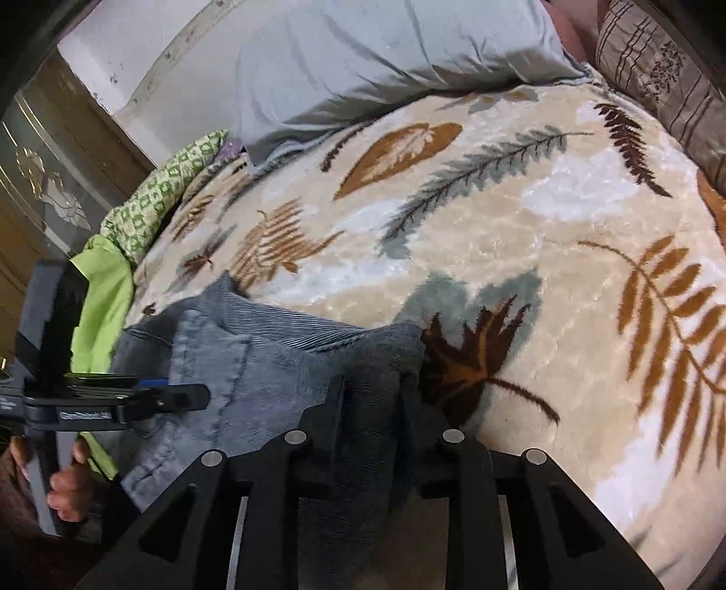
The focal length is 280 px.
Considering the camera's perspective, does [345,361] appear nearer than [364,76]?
Yes

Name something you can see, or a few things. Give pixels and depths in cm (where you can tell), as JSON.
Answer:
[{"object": "blanket", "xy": [544, 250], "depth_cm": 14.5}, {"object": "wooden cabinet", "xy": [41, 182]}, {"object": "grey pillow", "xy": [385, 59]}, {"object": "jeans", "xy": [272, 363], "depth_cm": 16.1}]

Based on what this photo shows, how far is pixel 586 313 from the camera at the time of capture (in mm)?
114

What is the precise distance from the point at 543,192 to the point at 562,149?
0.265 feet

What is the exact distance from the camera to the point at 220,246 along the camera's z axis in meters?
0.35

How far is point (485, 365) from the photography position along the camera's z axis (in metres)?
0.13

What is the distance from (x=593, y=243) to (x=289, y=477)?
195 millimetres

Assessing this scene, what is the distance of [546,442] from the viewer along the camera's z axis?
0.10 metres

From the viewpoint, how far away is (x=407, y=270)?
18.5 centimetres

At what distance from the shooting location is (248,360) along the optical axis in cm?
16.8

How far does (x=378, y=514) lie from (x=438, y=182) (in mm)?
246

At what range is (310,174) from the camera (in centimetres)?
35.0

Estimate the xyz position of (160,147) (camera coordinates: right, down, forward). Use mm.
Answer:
(-913, -723, 814)

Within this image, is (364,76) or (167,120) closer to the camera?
(364,76)

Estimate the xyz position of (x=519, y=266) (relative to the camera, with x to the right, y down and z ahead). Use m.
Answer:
(0.091, -0.027, 0.148)

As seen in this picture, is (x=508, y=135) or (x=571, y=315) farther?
(x=508, y=135)

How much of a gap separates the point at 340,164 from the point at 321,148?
11.4 centimetres

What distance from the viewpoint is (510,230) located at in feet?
0.54
